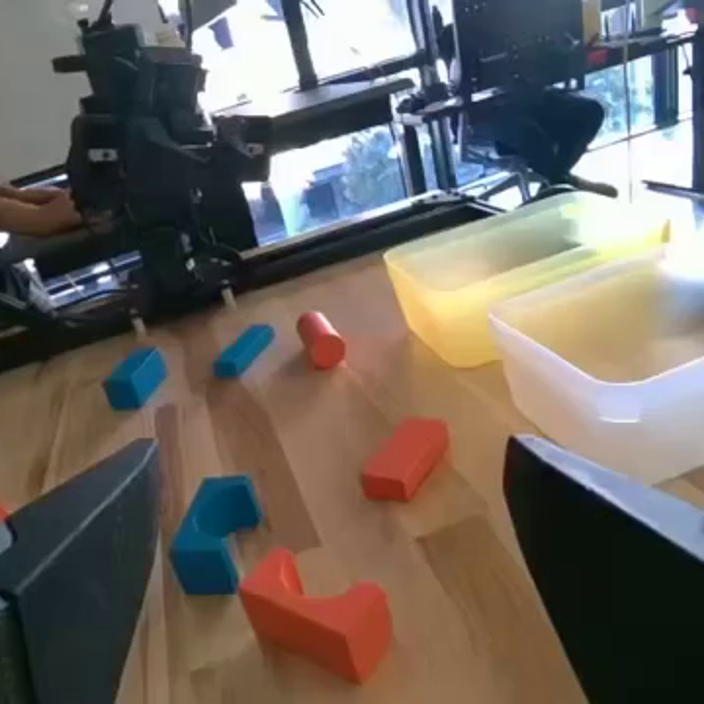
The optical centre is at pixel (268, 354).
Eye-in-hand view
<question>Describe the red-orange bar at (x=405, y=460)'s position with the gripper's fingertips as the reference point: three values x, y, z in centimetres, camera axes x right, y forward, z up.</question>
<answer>(6.3, 25.6, -4.2)</answer>
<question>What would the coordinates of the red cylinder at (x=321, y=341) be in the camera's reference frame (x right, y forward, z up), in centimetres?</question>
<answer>(3.6, 52.0, 1.1)</answer>
